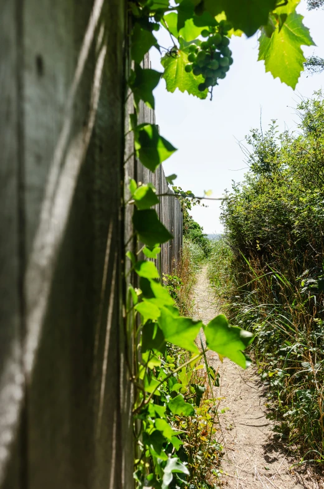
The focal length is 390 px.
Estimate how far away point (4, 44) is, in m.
0.304
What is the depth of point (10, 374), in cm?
30.0
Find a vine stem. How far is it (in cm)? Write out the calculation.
Location: (164, 380)
Opposite edges: (133, 412), (207, 349)
Apparent size = √((207 - 133)² + (412 - 349)²) = 97 px
True size ≈ 15.5 cm
Depth = focal length · true size / apparent size = 390 · 15.5 / 97 = 62.3 cm
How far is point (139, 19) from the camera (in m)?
0.602
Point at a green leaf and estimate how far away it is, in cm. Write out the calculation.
Location: (285, 50)
Opposite edges: (280, 79), (294, 13)
Apparent size = √((294 - 280)² + (79 - 13)²) = 67 px
True size ≈ 12.2 cm
Depth = focal length · true size / apparent size = 390 · 12.2 / 67 = 71.0 cm
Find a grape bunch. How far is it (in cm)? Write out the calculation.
Location: (210, 57)
Opposite edges: (200, 91), (220, 23)
Apparent size = √((220 - 200)² + (91 - 23)²) = 71 px
True size ≈ 11.7 cm
Depth = focal length · true size / apparent size = 390 · 11.7 / 71 = 64.3 cm
